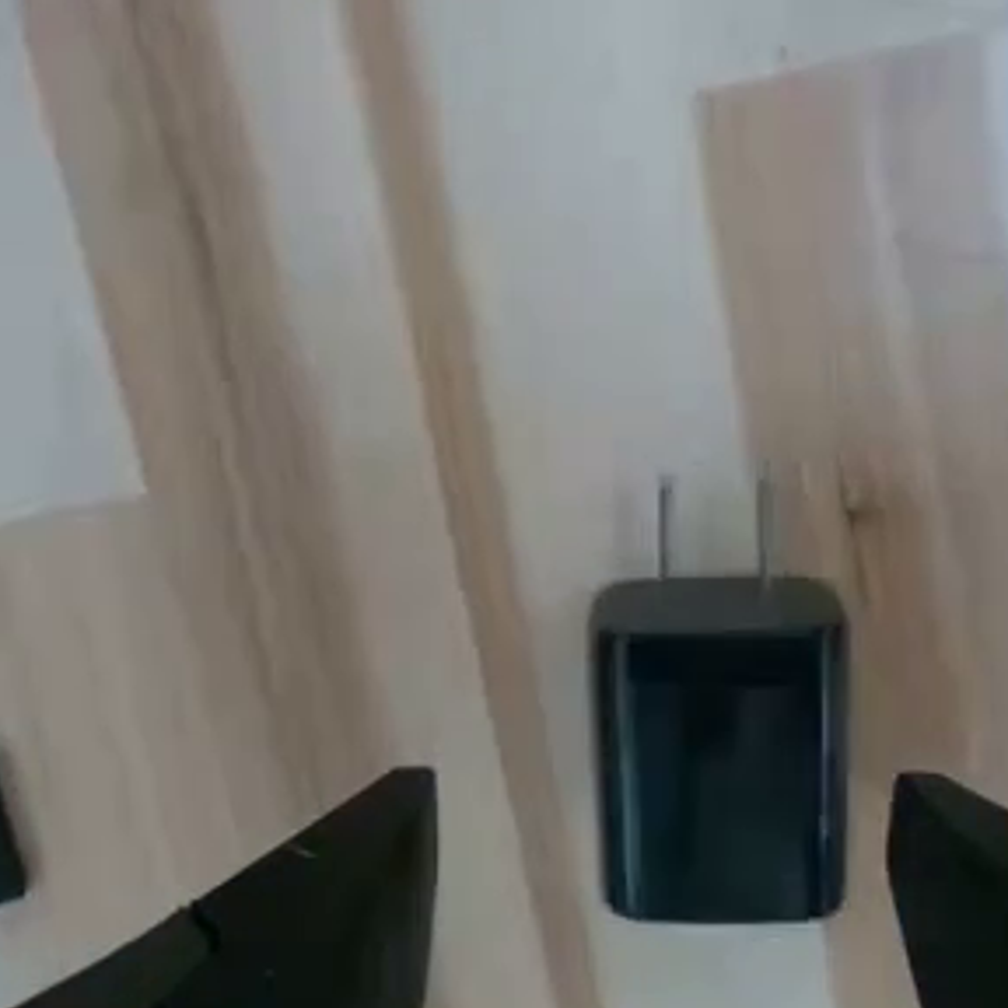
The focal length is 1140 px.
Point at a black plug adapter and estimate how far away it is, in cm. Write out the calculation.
Position in the image: (722, 740)
Edges: (596, 700), (845, 700)
Size in pixels = 845 − 596 = 249 px
True size ≈ 2.9 cm
Distance from the camera = focal length × true size ÷ size in pixels = 1140 × 2.9 ÷ 249 = 13.3 cm
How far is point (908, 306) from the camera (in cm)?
15.0
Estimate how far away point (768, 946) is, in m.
0.173
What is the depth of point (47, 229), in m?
0.158
